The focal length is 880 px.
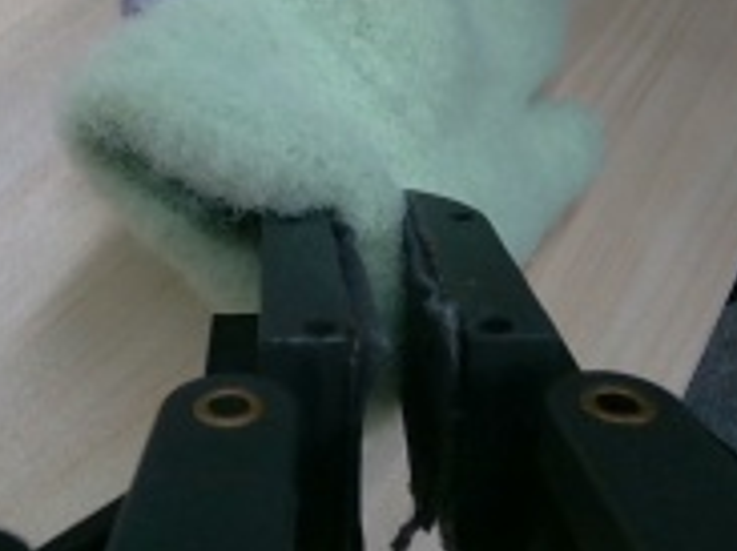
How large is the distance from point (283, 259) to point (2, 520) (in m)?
0.056

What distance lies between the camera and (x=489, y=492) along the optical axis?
0.076 meters

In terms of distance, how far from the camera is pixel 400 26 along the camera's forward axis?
125mm

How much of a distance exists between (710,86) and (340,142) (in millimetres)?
138

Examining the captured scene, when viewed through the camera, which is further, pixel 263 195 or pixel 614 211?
pixel 614 211

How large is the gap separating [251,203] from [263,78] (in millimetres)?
15

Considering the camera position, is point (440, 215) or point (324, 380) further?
point (440, 215)

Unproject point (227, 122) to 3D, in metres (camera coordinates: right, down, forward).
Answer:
(-0.015, -0.017, 0.093)

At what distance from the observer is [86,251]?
0.422 ft

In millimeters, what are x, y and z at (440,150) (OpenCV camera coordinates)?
(10, -18, 123)

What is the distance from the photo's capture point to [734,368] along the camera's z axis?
3.575ft

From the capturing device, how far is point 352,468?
7.4 centimetres

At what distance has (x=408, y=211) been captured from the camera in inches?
3.95

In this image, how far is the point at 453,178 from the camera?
0.124 meters

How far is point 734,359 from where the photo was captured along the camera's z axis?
1095mm

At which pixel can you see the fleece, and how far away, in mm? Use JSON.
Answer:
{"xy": [352, 26], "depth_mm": 116}

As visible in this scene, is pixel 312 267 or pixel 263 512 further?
pixel 312 267

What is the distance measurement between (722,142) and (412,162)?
0.371ft
